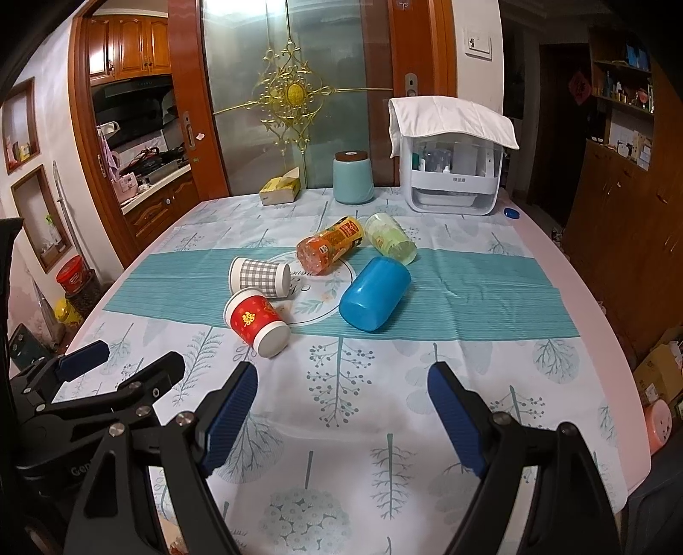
what is distance of the pale green cup at <391, 237> to the camera
No need to be exact. -> 17 inches.
camera-to-orange bottle at <331, 250> minus camera-to-blue plastic cup at <375, 295>? No need to be exact. -> 4 inches.
How far away does the red paper cup at <256, 321> sit from the point where this was shot? No need to be exact. -> 12 inches.
